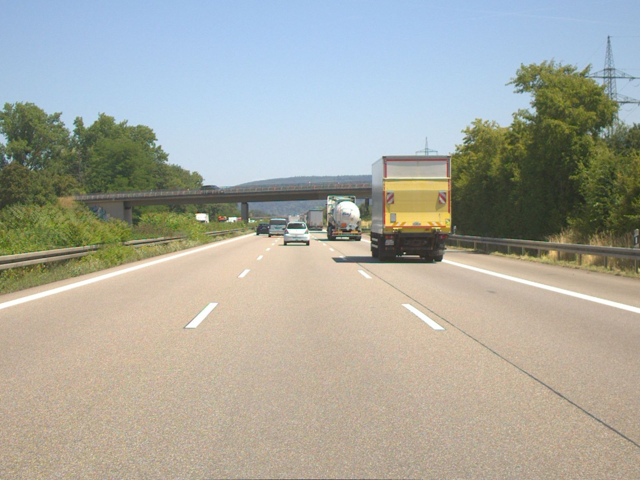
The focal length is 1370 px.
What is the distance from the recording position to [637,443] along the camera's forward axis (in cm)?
939

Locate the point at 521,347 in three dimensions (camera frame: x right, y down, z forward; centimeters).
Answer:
(242, 129, 1654)

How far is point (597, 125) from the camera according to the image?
212 ft

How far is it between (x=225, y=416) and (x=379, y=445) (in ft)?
5.48

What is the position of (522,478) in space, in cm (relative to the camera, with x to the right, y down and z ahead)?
(121, 142, 821)

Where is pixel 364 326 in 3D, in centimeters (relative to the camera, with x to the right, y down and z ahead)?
(63, 122, 1946)

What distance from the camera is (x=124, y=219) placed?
51952 millimetres

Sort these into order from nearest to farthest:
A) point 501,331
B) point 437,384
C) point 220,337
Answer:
point 437,384
point 220,337
point 501,331

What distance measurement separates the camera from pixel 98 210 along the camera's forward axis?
172 ft

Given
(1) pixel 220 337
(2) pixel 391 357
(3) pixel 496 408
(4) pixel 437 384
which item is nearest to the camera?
(3) pixel 496 408

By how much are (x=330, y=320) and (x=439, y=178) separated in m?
29.5

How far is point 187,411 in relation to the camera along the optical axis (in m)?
10.9

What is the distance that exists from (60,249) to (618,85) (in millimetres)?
36904

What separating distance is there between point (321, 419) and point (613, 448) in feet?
7.55

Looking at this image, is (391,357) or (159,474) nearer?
(159,474)

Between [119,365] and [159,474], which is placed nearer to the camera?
[159,474]

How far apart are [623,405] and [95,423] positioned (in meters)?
4.42

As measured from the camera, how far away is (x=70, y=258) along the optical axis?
38.5m

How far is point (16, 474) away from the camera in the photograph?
809cm

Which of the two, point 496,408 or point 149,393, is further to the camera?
point 149,393

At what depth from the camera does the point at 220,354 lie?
50.8 feet

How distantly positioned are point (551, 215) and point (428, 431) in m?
59.4

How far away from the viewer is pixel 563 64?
230ft
